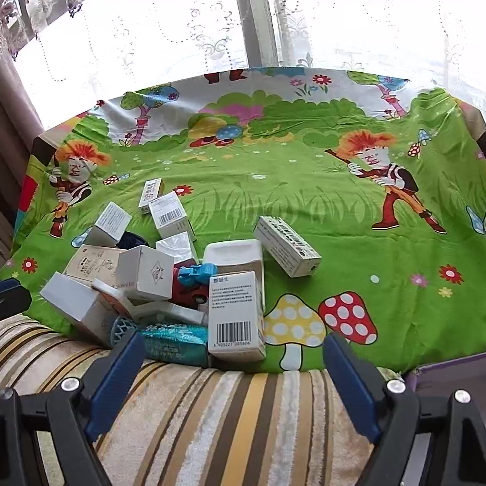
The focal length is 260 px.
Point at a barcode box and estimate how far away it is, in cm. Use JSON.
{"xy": [236, 315], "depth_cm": 19.7}
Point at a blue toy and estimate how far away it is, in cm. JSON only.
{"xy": [195, 273], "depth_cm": 23.1}
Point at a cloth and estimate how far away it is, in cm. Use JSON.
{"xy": [419, 234], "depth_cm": 26.6}
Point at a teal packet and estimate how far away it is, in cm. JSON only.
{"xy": [173, 342], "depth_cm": 20.0}
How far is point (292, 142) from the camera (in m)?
0.45
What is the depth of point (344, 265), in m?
0.26
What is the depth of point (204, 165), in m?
0.44
